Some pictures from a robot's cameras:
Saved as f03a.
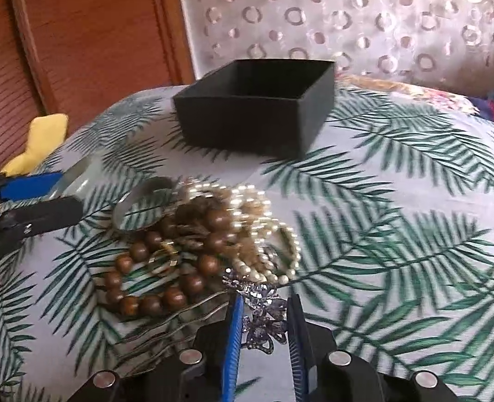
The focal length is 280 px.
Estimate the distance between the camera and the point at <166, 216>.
Approx. 7.5 in.

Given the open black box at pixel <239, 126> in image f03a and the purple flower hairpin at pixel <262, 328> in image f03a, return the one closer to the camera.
The purple flower hairpin.

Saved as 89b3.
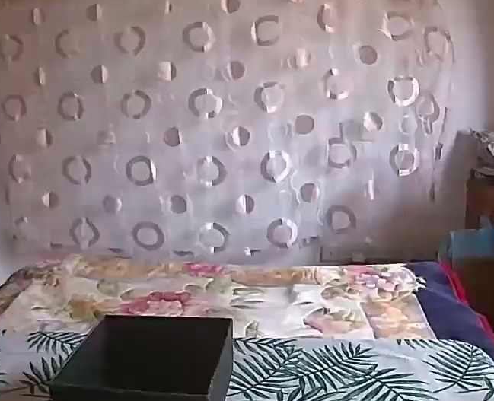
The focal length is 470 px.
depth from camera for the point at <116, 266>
Approx. 60.9 in.

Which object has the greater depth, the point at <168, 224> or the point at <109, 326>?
The point at <168, 224>.

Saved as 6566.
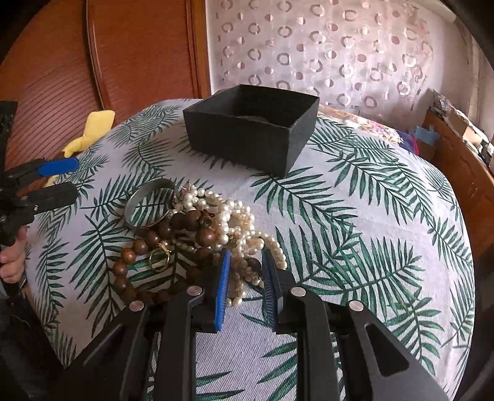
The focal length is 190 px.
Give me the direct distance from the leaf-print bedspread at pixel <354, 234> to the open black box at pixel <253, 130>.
Approx. 5.0 in.

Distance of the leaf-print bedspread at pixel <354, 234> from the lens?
Approx. 5.6 in.

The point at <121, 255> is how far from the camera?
Approx. 4.9 in.

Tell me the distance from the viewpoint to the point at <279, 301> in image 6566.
Approx. 2.9 in.

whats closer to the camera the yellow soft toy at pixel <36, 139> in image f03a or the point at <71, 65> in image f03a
The yellow soft toy at pixel <36, 139> in image f03a.

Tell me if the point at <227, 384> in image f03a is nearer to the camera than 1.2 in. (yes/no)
No.

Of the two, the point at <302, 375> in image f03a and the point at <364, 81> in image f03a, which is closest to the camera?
The point at <302, 375> in image f03a.

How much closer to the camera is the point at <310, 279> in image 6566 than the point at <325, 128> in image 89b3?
80.3 in.

